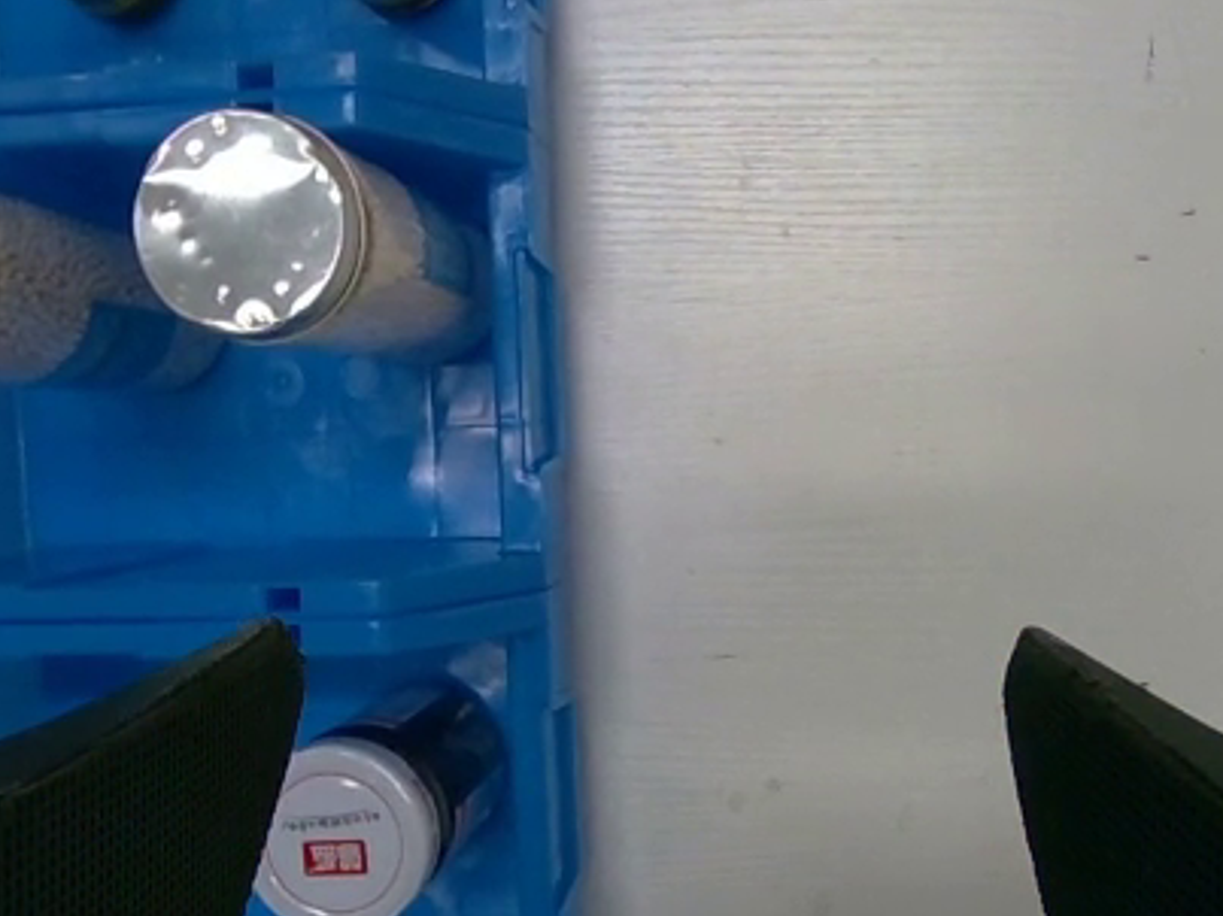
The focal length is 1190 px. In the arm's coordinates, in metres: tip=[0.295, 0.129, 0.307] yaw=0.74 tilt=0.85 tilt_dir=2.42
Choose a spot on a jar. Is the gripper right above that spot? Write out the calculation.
Jar: pixel (277, 238)
Spot straight below the gripper: (778, 529)
Offset right in the image ≈ -0.118 m
Offset up in the image ≈ 0.080 m
Image right, in the arm's axes = (cos(yaw), sin(yaw)) = (cos(0.74), sin(0.74)) = (0.738, 0.674)
Image up, in the arm's axes = (-sin(yaw), cos(yaw)) = (-0.674, 0.738)
Move = offset right · image right + offset up · image up = -0.118 · (0.738, 0.674) + 0.080 · (-0.674, 0.738) = (-0.141, -0.020) m
Target = tip + move = (0.295, 0.129) + (-0.141, -0.020) = (0.154, 0.109) m
Distance to move = √((-0.141)² + (-0.020)²) = 0.142 m
Lined up (within 0.02 m)? 0.142 ≥ 0.02, so no
